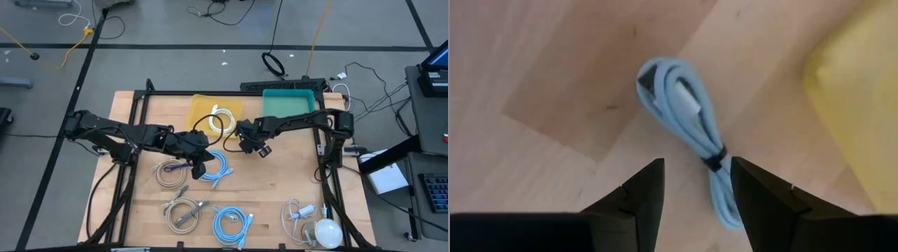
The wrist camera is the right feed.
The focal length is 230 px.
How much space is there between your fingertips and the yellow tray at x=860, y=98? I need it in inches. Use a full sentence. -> The yellow tray at x=860, y=98 lies roughly 4.8 in from the fingertips.
